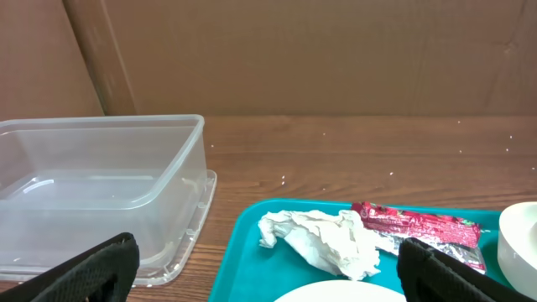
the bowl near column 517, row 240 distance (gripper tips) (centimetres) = 25.7
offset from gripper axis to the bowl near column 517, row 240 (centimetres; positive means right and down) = [21.3, 9.8]
